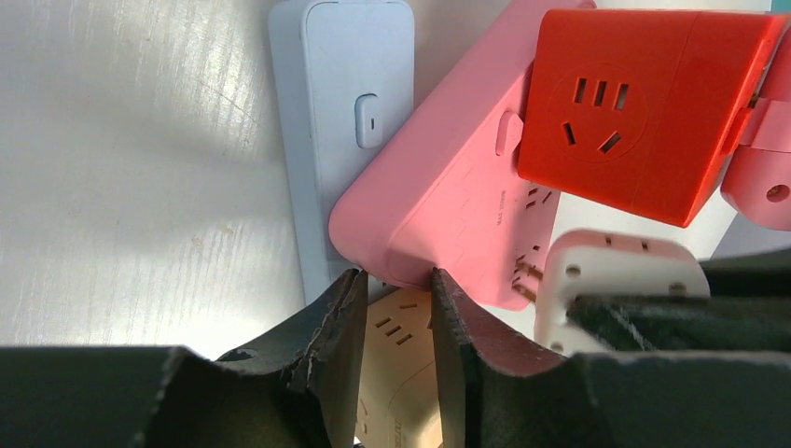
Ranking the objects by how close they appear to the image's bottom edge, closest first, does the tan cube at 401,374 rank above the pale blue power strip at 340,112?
yes
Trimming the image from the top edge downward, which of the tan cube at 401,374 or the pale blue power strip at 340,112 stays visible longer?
the tan cube
